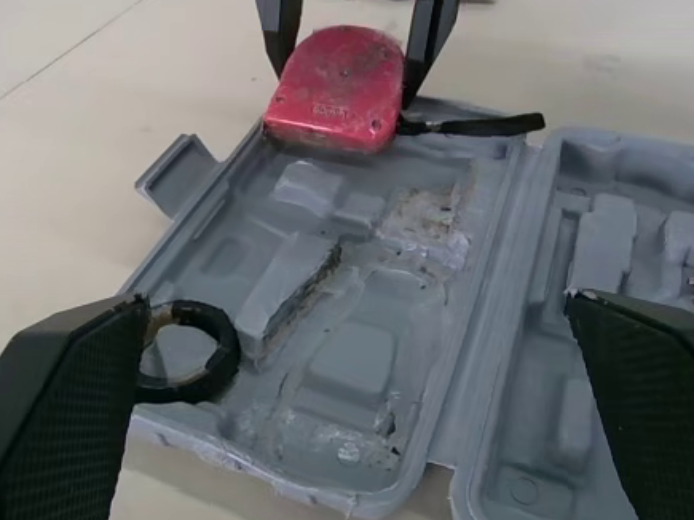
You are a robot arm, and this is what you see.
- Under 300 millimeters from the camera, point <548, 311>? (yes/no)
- Yes
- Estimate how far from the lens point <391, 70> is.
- 28.4 centimeters
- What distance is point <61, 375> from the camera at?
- 6.8 centimeters
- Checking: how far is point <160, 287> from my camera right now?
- 23.4 centimeters
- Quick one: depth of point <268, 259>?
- 25.2 centimeters
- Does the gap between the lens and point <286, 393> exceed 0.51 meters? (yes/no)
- No
